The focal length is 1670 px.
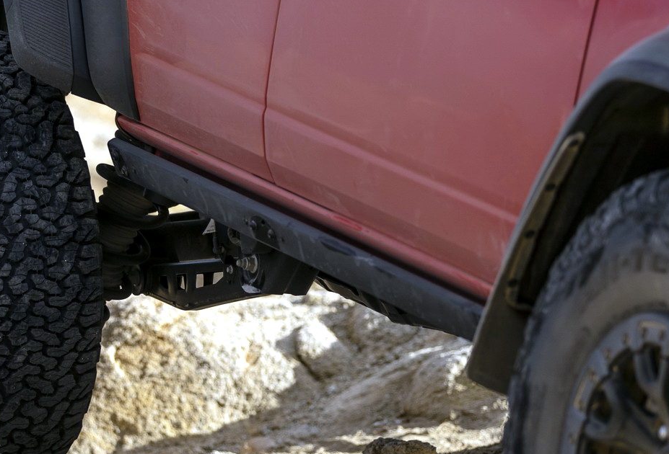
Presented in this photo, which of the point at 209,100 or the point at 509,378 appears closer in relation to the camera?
the point at 509,378

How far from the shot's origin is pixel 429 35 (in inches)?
112

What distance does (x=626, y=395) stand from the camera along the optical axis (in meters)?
2.41

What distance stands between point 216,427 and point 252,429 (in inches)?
4.7

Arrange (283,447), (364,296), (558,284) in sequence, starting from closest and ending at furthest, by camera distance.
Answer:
1. (558,284)
2. (364,296)
3. (283,447)

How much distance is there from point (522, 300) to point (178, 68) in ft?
3.52

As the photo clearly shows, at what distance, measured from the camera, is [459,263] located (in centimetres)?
298

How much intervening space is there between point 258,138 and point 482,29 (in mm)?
688

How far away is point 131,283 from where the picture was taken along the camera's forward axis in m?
4.07

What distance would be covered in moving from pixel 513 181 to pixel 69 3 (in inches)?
48.4

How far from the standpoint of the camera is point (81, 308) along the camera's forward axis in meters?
3.74

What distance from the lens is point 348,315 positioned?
611 centimetres

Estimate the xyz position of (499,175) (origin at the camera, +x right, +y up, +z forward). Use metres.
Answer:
(0.28, 0.09, 2.79)

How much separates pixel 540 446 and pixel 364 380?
123 inches

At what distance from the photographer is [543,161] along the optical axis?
264 centimetres

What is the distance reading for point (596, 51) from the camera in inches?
102

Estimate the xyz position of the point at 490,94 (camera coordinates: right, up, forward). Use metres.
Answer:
(0.26, 0.22, 2.77)

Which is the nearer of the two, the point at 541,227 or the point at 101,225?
the point at 541,227

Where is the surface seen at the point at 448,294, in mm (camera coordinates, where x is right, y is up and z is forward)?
(204, -121, 2984)

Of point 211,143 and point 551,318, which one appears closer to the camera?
point 551,318

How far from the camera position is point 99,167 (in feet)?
12.5

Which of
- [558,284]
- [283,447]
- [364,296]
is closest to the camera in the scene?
[558,284]

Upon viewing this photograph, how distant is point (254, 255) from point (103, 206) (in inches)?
19.3
